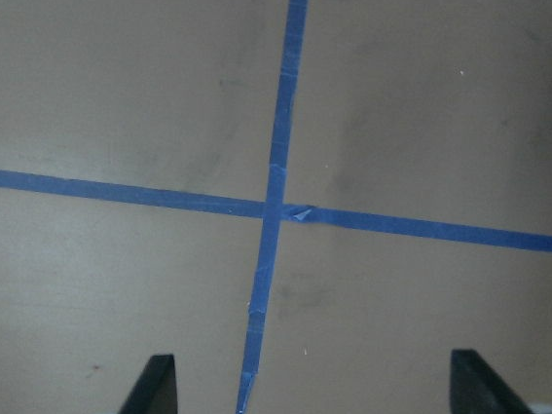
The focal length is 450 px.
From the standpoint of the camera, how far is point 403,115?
0.25 metres

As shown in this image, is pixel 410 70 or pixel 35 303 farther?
pixel 35 303

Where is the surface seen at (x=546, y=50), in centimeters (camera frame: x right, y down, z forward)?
(14.8, -8.6, 24.4)

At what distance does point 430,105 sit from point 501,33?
5.3 cm

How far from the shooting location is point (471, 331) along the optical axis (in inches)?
10.70

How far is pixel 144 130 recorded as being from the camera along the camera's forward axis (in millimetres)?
249

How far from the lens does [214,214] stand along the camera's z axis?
0.846 ft

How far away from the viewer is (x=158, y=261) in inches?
10.32

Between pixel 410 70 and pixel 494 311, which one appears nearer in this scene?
pixel 410 70

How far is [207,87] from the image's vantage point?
0.805ft

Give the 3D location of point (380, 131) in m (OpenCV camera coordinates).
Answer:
(0.058, -0.042, 0.251)

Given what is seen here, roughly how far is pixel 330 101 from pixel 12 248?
0.655ft

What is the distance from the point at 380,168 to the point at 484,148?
59 millimetres

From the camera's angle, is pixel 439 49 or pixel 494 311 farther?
pixel 494 311

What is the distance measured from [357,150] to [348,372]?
13.4 cm

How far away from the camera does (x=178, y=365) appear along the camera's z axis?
273 millimetres

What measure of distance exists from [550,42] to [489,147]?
64 millimetres

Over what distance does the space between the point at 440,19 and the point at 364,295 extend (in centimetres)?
15.9

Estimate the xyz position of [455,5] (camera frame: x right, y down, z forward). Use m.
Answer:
(0.096, -0.108, 0.240)

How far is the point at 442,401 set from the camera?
279mm

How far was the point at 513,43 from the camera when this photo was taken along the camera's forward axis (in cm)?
24.3
